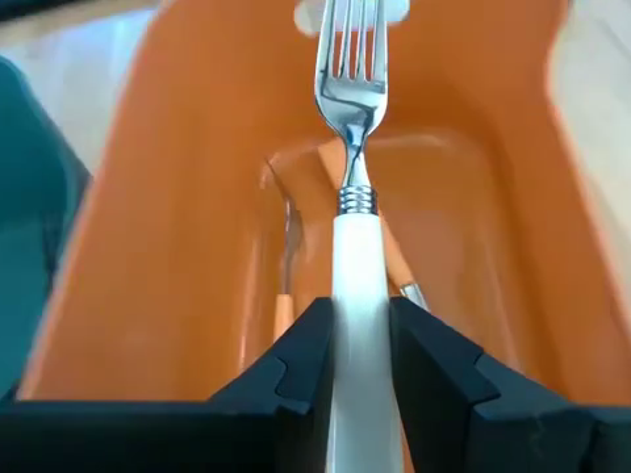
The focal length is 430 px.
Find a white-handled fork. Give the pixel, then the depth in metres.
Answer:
(351,171), 0.120 metres

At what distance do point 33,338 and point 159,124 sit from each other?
170mm

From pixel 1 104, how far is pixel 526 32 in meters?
0.27

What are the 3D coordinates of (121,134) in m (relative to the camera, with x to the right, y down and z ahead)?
(-0.075, -0.039, 0.164)

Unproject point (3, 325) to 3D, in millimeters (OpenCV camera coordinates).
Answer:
(-198, 56, 268)

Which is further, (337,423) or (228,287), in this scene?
(228,287)

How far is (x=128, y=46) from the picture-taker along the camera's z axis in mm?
395

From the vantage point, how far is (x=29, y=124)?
234mm

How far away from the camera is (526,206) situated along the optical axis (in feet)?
0.71

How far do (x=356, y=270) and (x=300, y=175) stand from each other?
7.19 inches

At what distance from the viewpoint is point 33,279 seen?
0.28 m

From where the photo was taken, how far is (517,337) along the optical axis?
0.690 feet

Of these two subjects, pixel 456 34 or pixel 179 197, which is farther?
pixel 456 34

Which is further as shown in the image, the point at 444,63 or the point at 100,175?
the point at 444,63

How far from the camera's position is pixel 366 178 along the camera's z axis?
0.12 meters

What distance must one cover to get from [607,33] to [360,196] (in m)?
0.31

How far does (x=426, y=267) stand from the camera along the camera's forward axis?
0.24 meters

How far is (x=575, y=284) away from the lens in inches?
6.85
